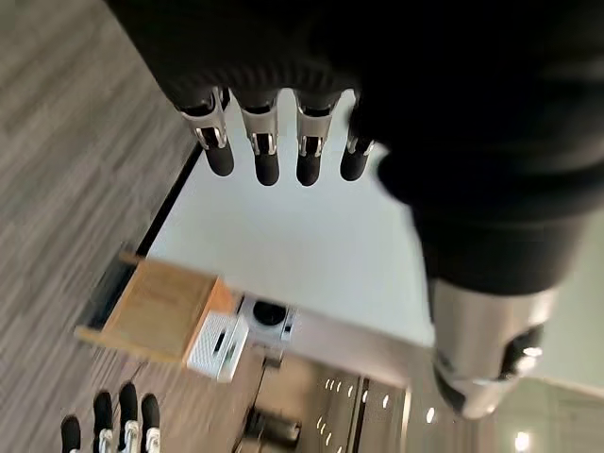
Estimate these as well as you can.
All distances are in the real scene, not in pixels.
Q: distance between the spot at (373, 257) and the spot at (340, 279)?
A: 16.2 cm
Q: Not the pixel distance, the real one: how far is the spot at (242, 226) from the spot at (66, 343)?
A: 73.5 cm
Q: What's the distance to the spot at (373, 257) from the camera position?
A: 118.3 cm
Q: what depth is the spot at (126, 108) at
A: 102.9 cm
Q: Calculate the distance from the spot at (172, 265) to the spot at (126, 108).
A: 57.9 cm
